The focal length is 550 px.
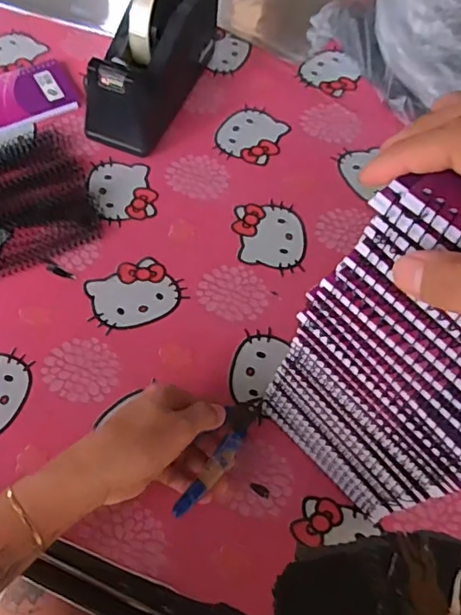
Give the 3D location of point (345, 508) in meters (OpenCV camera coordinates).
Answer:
(0.091, 0.163, 0.436)

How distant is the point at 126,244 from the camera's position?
0.551 m

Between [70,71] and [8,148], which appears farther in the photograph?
[70,71]

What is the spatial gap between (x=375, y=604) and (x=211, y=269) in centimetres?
32.1

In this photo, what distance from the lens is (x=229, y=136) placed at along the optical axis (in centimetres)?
64.7

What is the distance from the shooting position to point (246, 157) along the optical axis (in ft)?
2.079

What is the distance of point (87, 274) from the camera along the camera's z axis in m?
0.528

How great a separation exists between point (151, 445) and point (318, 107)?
48.7cm

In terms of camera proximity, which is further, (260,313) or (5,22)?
(5,22)

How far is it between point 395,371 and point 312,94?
1.613 ft

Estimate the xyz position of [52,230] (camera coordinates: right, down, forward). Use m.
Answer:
(-0.183, -0.076, 0.548)

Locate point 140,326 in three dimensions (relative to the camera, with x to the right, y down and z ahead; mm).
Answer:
(-86, 19, 506)

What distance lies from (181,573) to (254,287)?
0.269 m

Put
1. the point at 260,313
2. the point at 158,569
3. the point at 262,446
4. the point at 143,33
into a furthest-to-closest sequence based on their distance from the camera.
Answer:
the point at 143,33
the point at 260,313
the point at 262,446
the point at 158,569

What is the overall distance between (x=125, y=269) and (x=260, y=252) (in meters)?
0.136

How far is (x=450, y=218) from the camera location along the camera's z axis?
8.80 inches

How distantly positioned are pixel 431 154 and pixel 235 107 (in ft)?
1.606

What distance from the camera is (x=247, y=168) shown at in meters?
0.623

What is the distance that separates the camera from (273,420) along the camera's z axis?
46.5cm

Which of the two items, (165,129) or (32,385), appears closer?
(32,385)

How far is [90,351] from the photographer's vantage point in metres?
0.484

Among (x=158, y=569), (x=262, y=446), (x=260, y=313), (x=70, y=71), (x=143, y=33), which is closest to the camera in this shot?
(x=158, y=569)

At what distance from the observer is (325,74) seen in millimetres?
723
